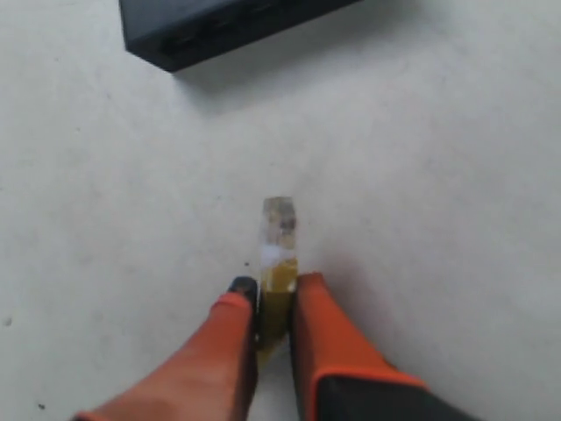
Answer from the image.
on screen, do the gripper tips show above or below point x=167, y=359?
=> above
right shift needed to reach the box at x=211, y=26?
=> no
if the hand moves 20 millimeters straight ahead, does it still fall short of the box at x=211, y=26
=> yes
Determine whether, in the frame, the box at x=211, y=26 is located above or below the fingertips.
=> above
